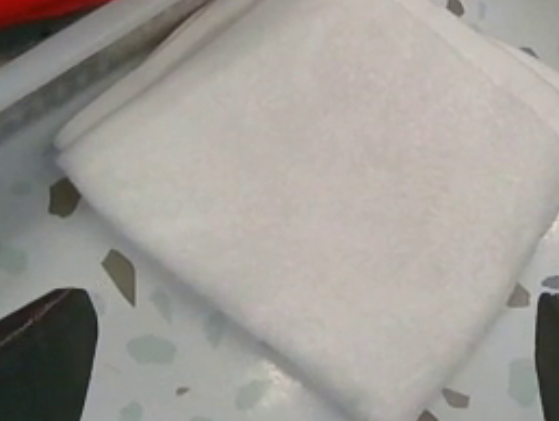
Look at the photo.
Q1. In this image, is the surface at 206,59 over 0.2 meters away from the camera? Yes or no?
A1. Yes.

